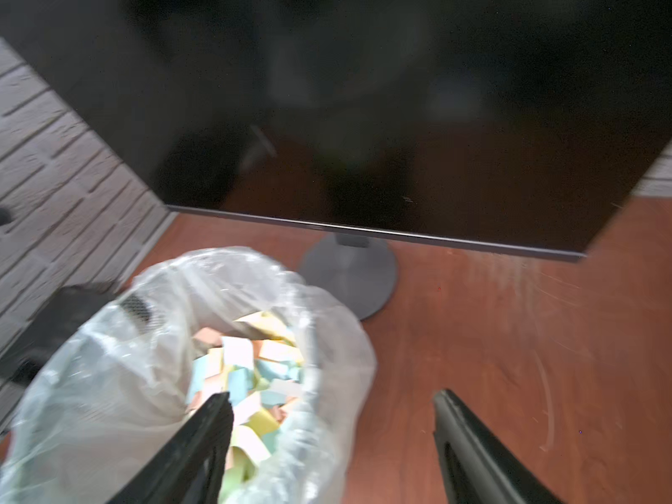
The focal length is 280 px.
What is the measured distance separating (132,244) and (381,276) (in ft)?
2.27

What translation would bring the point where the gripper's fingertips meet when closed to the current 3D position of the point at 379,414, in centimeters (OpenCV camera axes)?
(6.0, 15.9, 29.8)

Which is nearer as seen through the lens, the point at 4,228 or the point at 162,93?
the point at 162,93

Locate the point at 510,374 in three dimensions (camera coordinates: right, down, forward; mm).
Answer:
(237, 156, 389)

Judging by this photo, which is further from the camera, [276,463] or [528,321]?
[528,321]

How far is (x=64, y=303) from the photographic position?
1.900 ft

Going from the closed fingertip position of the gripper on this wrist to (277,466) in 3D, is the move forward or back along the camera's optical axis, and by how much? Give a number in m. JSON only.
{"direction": "forward", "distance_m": 0.065}

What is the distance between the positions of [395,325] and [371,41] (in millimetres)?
372

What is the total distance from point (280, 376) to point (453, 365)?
250 mm

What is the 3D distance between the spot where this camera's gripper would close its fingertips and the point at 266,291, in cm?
19.1

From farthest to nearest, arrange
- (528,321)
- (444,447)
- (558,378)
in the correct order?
(528,321), (558,378), (444,447)

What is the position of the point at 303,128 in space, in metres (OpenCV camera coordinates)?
(-0.032, -0.112, 0.272)

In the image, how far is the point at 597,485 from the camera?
12.38 inches

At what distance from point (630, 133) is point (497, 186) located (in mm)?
84

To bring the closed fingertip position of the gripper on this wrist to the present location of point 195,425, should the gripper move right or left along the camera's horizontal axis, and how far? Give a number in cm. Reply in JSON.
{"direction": "left", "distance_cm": 3.8}

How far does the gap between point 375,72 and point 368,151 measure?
0.07 meters

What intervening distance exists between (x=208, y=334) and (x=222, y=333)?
0.62 inches

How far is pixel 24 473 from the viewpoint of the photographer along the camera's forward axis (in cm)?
19.7

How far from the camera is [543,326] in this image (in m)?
0.42

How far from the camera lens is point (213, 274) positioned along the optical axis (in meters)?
0.28

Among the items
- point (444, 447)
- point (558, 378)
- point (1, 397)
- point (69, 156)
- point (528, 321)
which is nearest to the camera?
point (444, 447)

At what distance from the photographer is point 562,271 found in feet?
1.49

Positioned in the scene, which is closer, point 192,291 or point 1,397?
point 192,291

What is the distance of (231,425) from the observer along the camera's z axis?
0.320ft

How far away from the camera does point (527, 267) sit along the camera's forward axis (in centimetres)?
47.3

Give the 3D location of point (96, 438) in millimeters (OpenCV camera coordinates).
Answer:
(-208, 151, 245)

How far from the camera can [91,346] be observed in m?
0.25
